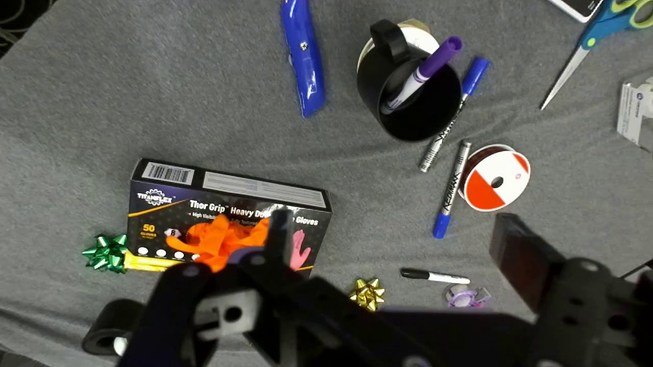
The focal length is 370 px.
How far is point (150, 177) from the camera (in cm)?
42.4
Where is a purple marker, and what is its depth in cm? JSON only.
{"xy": [450, 47], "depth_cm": 28.5}
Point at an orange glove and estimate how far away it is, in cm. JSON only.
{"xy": [218, 237], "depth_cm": 42.6}
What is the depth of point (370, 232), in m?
0.573
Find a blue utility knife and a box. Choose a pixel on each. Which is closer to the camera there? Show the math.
Blue utility knife: pixel (298, 16), depth ≈ 39.8 cm
Box: pixel (635, 107), depth ≈ 50.7 cm
Compare the depths: 39.8 < 50.7
Answer: blue utility knife
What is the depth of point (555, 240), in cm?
65.1
